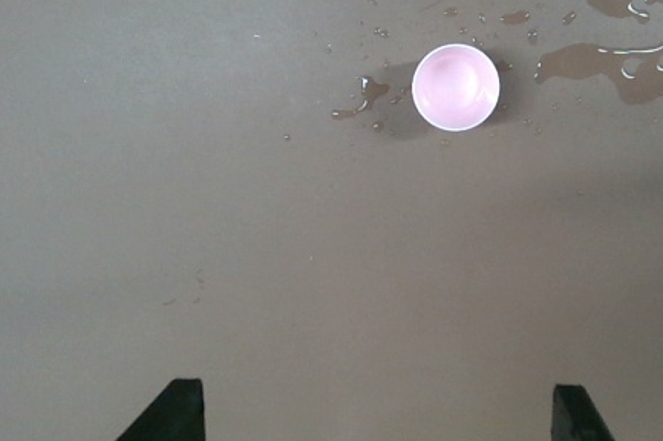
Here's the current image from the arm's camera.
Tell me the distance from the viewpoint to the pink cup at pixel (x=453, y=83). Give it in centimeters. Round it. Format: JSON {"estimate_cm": 59}
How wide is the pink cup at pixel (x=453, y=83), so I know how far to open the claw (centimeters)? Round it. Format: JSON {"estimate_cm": 8}
